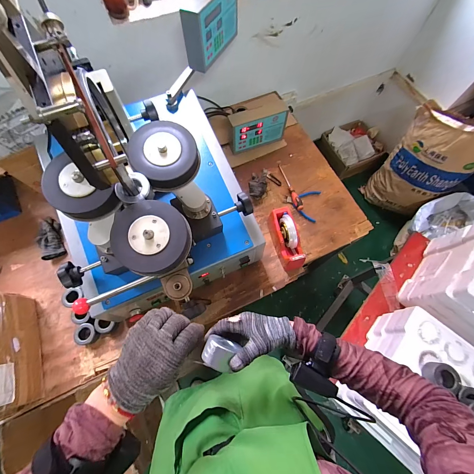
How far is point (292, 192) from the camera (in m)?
0.92
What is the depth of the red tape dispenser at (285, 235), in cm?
82.1
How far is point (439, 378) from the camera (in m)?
0.53
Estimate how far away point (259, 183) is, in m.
0.90
